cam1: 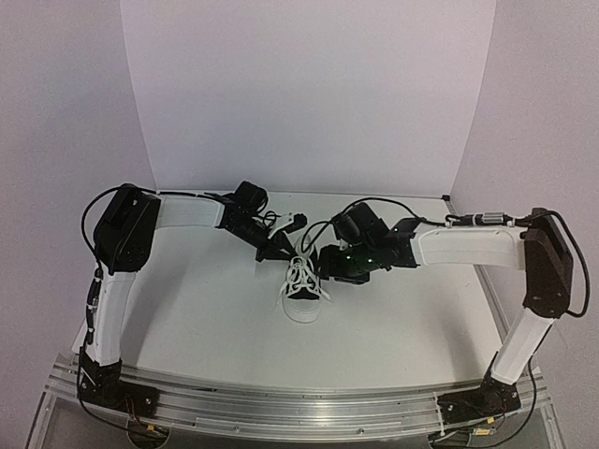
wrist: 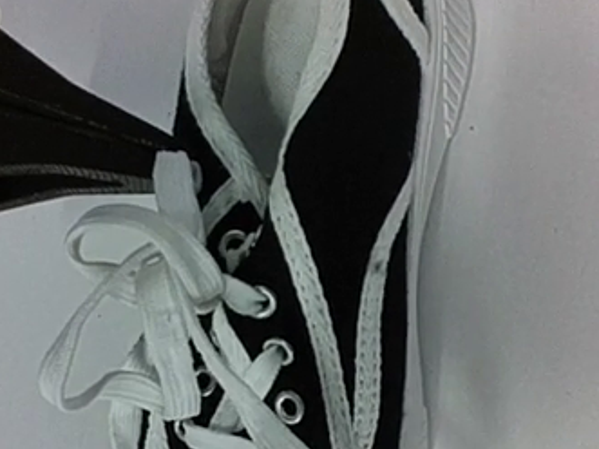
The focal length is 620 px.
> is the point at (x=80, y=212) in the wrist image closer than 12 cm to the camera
No.
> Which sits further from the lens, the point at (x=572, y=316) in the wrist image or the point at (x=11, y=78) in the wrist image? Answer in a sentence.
The point at (x=572, y=316) in the wrist image sits farther back.
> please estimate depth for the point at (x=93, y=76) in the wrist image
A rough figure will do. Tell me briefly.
Roughly 27 cm.
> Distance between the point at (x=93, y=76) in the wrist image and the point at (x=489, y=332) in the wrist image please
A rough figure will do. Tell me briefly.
Around 21 cm, point to point.
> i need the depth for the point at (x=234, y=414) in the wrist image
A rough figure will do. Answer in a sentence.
I'd estimate 16 cm.
